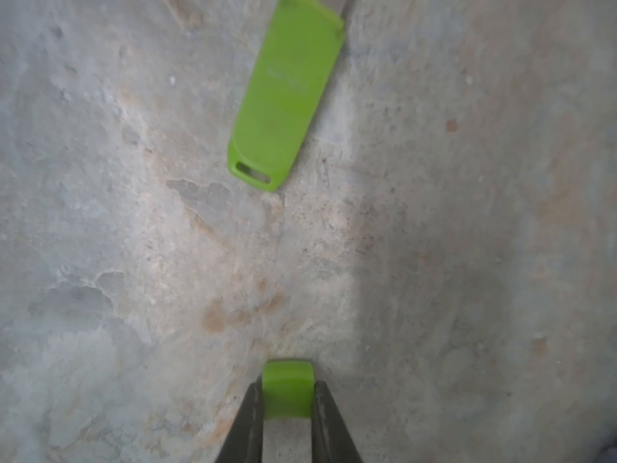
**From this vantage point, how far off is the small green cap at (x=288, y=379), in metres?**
Somewhere near 0.085 metres.

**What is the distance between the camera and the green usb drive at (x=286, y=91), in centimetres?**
About 7.2 centimetres from the camera.

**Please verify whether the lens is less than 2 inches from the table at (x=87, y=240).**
no

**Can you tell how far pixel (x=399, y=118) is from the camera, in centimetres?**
Depth: 8.4 centimetres.

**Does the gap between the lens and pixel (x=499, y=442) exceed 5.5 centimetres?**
yes

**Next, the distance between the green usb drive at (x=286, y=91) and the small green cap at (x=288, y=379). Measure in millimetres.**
It comes to 82 millimetres.

